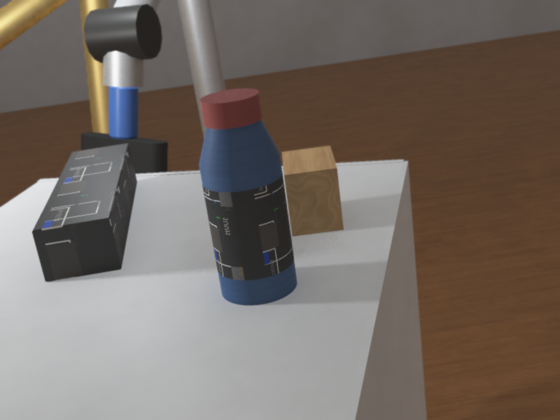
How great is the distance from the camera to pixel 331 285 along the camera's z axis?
0.408 metres

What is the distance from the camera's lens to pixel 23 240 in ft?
1.749

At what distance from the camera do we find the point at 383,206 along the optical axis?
0.503m

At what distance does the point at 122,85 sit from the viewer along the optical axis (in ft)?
3.341

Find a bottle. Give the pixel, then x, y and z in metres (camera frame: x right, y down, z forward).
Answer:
(246,200), at (-0.017, -0.005, 0.376)

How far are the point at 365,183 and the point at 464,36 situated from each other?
12.276 feet

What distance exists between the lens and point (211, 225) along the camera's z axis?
1.295 ft

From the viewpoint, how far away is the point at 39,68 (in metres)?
3.907

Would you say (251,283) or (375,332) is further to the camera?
(251,283)

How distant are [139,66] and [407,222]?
58.4 cm

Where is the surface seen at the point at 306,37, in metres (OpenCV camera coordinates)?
(0.143, -0.914, 3.980)

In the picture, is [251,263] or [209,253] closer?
[251,263]

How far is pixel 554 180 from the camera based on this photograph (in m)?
2.051

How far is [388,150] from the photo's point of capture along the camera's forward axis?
2494 millimetres

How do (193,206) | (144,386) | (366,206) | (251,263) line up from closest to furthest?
(144,386) < (251,263) < (366,206) < (193,206)

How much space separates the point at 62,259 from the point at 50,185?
0.688ft

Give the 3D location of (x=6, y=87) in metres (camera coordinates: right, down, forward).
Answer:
(-1.427, -0.638, 3.924)

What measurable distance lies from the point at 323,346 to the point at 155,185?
29.9 centimetres
